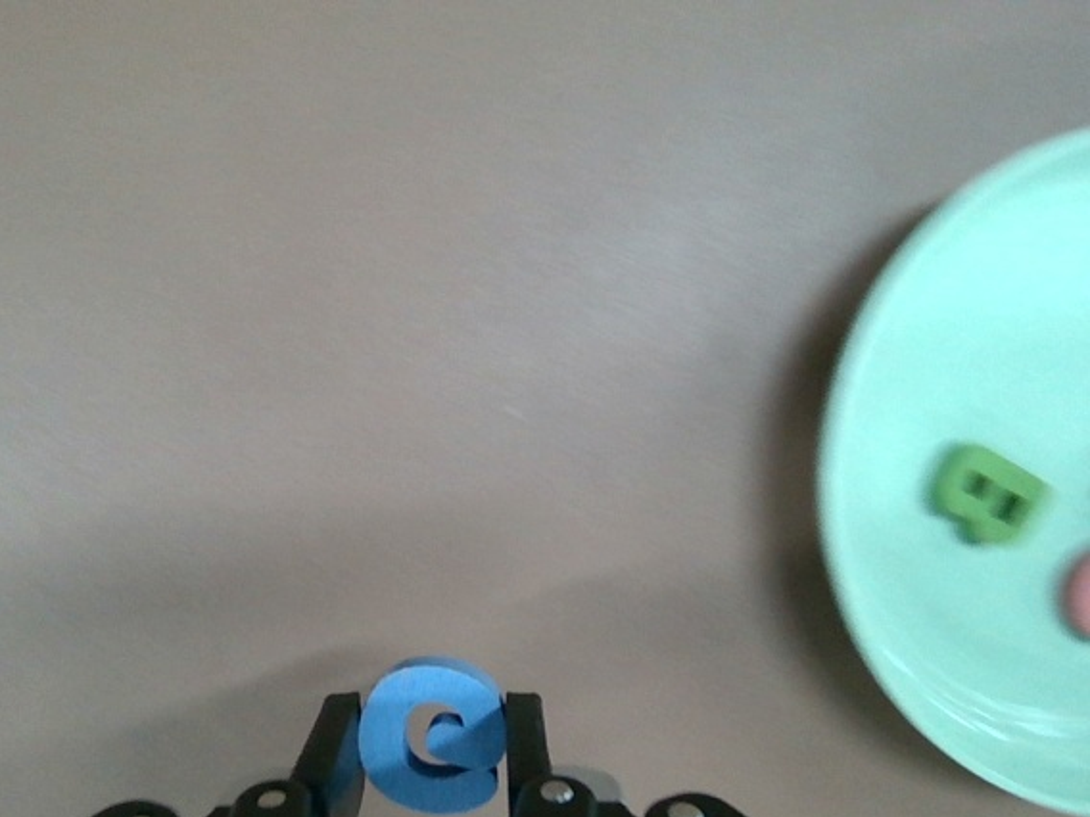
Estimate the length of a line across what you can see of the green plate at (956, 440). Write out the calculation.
Physical size: about 15.8 cm
Edges: (953, 198), (953, 756)
Size in pixels = 756 - 198 = 558 px
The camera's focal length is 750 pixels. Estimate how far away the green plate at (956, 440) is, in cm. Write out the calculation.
Depth = focal length * physical size / size in pixels = 750 * 15.8 / 558 = 21.2 cm
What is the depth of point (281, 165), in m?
0.219
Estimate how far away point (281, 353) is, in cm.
22.1
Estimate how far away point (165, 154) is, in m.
0.217
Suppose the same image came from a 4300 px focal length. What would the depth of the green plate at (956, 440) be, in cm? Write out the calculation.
Depth = focal length * physical size / size in pixels = 4300 * 15.8 / 558 = 121.8 cm
